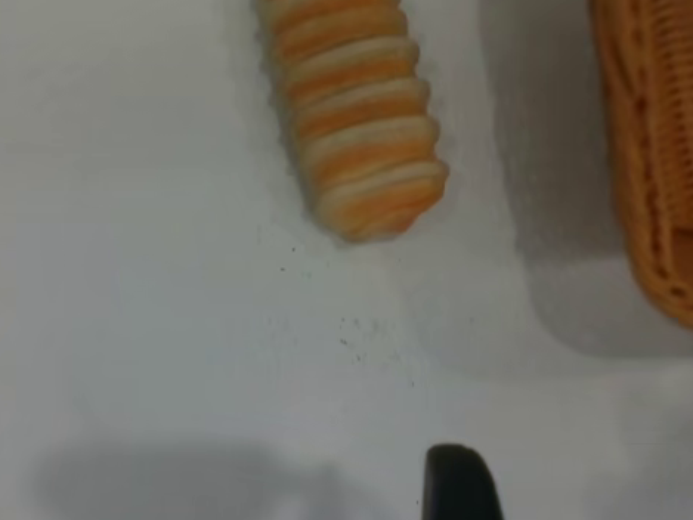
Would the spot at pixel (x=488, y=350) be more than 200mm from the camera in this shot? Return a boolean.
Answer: true
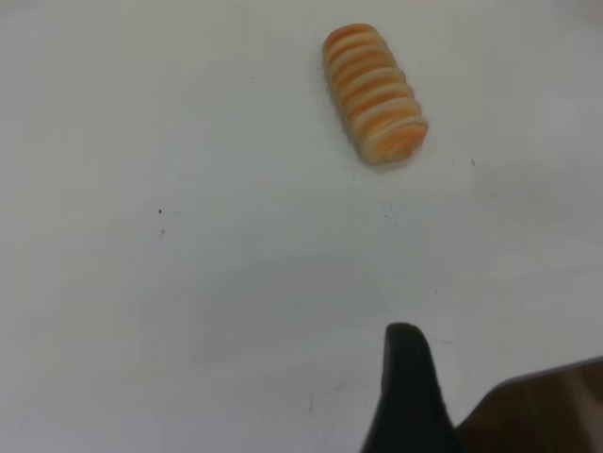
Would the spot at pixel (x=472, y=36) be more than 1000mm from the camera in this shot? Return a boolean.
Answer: false
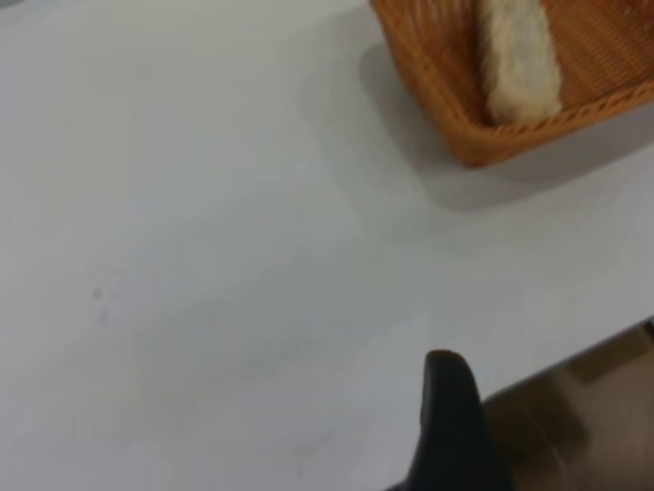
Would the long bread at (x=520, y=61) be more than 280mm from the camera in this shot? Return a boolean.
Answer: true
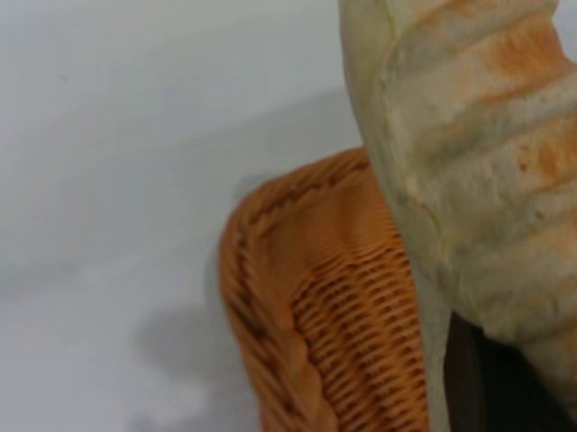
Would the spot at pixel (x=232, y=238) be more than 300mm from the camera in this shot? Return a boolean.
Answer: false
